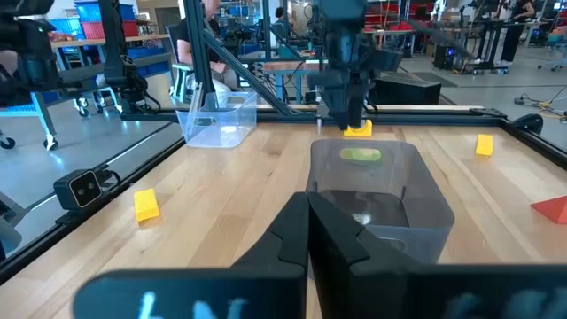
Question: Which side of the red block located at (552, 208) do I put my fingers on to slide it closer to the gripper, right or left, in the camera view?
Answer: right

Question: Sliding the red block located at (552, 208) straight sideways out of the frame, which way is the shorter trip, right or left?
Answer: right

